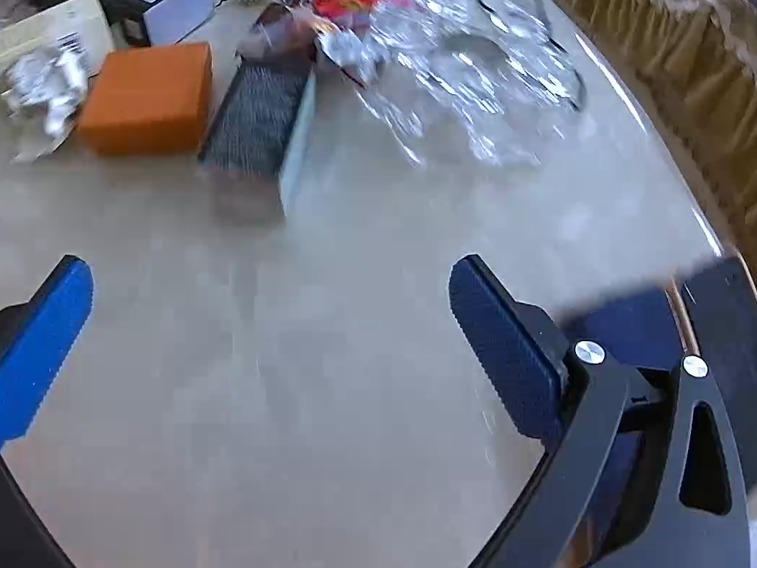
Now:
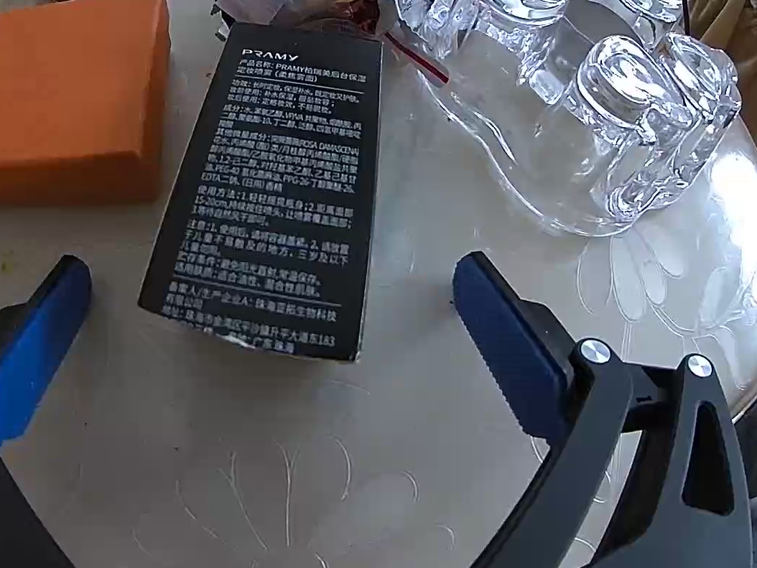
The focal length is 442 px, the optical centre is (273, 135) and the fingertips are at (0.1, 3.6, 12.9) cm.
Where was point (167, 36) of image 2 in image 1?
[210, 66]
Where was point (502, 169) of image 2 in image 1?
[400, 138]
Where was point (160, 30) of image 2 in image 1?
[206, 63]
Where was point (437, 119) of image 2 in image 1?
[361, 109]
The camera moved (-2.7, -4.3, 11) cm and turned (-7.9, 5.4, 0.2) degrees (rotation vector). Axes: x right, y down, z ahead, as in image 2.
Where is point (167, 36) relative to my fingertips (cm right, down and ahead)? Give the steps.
Match in image 1: (210, 66)
Lens distortion: too large to triangulate
Depth by eye: about 14.8 cm
Right of the camera: about -3.7 cm
Down from the camera: about -3.5 cm
From the fingertips = (right, down, depth) - fingertips = (-3.7, -3.5, 14.8) - (0.1, 3.6, 12.9) = (-3.8, -7.1, 1.9) cm
Between the fingers? no
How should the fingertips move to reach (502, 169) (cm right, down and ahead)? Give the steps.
Match in image 1: (400, 138)
Lens distortion: too large to triangulate
Depth by eye: about 13.1 cm
Right of the camera: about 7.5 cm
Down from the camera: about 1.1 cm
From the fingertips = (right, down, depth) - fingertips = (7.5, 1.1, 13.1) - (0.1, 3.6, 12.9) = (7.4, -2.5, 0.2) cm
Between the fingers? no
